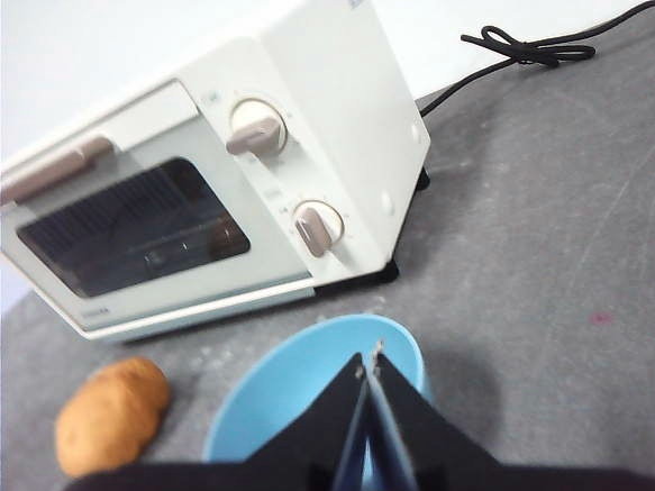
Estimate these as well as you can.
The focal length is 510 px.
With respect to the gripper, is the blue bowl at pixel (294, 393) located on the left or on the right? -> left
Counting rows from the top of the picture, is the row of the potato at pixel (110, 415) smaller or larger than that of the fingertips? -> larger
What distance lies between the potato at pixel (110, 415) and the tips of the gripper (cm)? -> 29.9
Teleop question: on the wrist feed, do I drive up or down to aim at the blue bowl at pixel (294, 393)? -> down
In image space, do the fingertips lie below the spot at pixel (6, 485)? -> no
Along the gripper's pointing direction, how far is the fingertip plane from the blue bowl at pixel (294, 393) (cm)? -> 14.0
